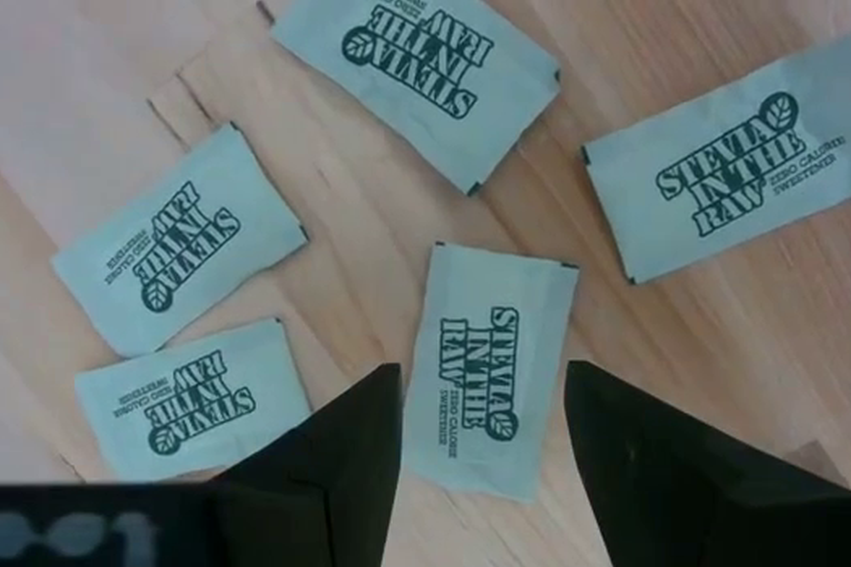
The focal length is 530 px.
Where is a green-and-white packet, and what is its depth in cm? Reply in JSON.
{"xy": [208, 230], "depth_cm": 13.1}
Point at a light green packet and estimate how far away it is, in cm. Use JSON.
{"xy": [778, 146], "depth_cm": 11.4}
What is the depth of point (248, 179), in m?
0.128
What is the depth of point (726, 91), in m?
0.114
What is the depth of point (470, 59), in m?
0.118
